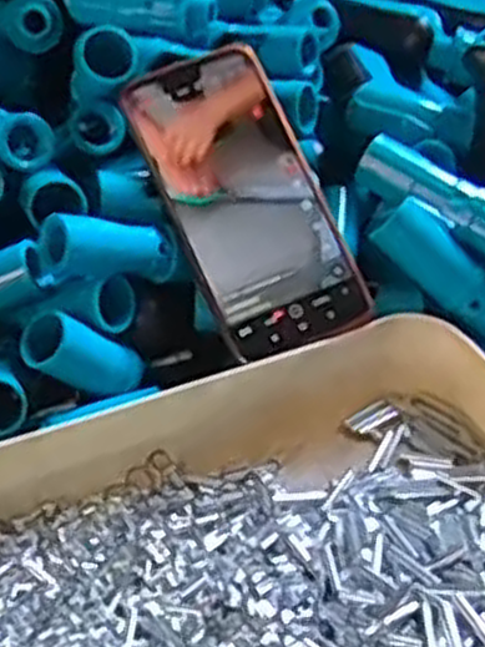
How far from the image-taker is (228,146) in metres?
0.528

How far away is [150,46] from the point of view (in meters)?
0.574

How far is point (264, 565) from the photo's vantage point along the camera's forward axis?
0.440 m

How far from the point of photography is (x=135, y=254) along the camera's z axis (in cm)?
50.2

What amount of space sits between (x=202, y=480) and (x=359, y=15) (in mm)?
345

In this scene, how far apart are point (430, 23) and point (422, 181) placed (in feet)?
0.549

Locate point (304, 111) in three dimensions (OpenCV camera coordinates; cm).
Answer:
(3.6, -12.1, 57.4)

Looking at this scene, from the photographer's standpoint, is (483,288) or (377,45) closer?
(483,288)

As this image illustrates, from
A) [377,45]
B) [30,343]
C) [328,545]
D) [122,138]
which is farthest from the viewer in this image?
[377,45]

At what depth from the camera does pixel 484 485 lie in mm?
460

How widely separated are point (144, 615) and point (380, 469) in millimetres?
145

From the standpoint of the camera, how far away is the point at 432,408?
51.8 centimetres

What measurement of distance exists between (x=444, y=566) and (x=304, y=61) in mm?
332

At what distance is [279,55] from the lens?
595 mm

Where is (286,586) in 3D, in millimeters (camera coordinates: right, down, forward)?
(19, 115, 424)

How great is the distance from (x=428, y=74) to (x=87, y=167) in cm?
24.2

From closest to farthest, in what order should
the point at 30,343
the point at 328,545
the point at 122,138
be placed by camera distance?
the point at 328,545 → the point at 30,343 → the point at 122,138

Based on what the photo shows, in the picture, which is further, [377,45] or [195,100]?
[377,45]

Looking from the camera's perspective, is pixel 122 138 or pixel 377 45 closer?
pixel 122 138

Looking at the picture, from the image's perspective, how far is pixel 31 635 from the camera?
0.416 metres

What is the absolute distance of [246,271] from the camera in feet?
1.663

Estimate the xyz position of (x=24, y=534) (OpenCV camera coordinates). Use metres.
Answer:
(-0.102, 0.099, 0.464)

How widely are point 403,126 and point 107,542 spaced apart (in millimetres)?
287
